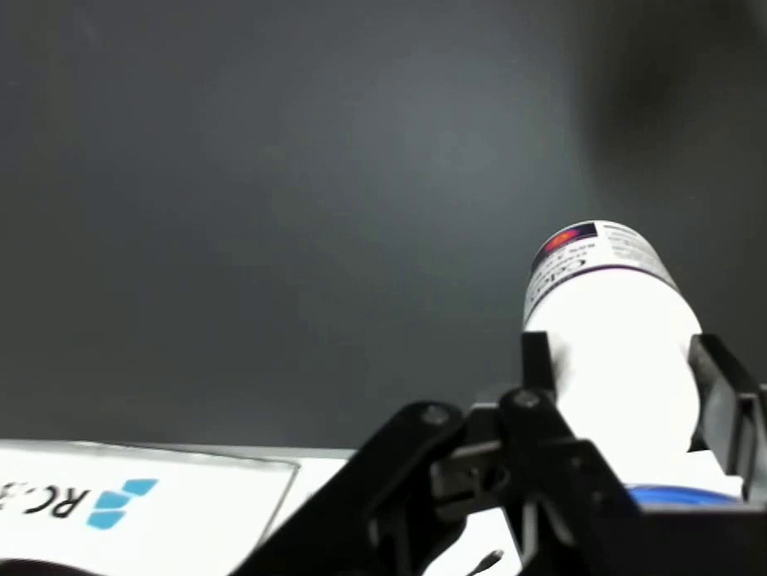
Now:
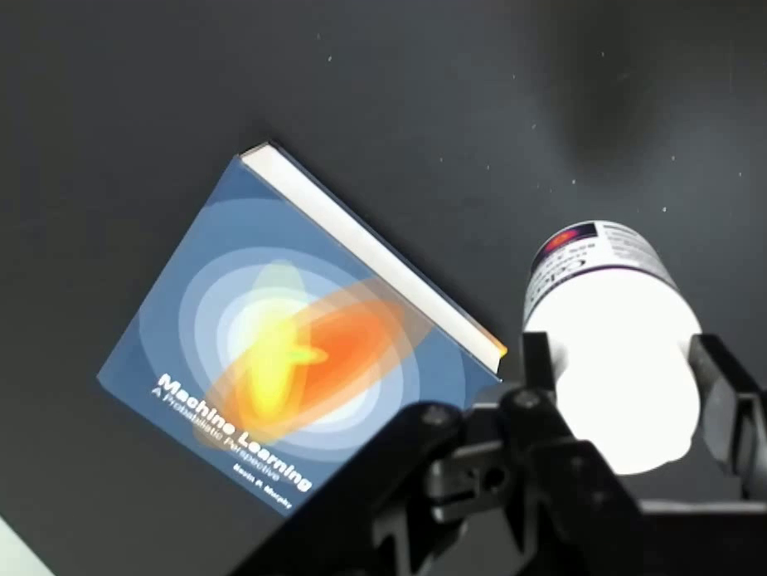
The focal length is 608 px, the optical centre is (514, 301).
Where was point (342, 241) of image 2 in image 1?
out of view
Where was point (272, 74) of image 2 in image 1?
out of view
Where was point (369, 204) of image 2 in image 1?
out of view
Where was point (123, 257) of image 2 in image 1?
out of view
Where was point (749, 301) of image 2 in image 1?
[178, 104]
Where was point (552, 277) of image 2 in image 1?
moved
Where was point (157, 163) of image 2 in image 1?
out of view
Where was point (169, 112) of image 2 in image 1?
out of view
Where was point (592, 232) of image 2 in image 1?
moved
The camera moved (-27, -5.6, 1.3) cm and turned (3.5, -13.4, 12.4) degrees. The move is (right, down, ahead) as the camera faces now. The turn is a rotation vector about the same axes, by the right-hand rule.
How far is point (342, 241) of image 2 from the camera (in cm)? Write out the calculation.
In image 1: out of view, so can't triangulate
Depth ≈ 36.8 cm
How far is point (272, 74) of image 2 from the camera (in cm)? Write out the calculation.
In image 1: out of view, so can't triangulate
Depth ≈ 36.3 cm
